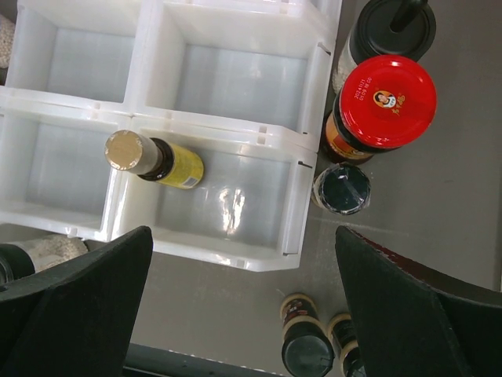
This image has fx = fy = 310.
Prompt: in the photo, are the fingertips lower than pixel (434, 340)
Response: No.

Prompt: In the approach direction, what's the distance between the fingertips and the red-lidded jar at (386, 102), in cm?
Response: 10.3 cm in the pointing direction.

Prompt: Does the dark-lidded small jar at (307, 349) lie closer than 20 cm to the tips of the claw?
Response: Yes

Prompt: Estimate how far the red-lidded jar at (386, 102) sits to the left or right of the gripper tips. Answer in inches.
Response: Close to 3.9 in to the right.

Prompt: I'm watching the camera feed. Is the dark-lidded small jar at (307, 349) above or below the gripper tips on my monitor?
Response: In the picture, the dark-lidded small jar at (307, 349) is below the gripper tips.

